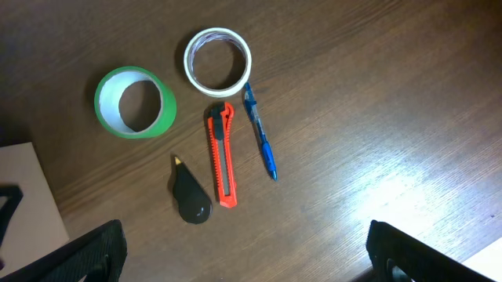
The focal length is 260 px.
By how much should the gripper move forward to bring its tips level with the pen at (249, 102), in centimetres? Around 27.9 cm to go.
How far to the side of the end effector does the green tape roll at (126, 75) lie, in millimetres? Probably 159 mm to the left.
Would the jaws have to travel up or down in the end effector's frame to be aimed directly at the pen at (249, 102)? Move the gripper down.
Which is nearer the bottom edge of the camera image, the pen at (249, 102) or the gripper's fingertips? The gripper's fingertips are nearer the bottom of the camera image than the pen at (249, 102).
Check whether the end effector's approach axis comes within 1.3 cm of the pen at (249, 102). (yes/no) no
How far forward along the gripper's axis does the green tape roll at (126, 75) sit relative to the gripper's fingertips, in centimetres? The green tape roll at (126, 75): 25.9 cm.
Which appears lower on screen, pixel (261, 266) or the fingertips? Pixel (261, 266) is lower in the image.
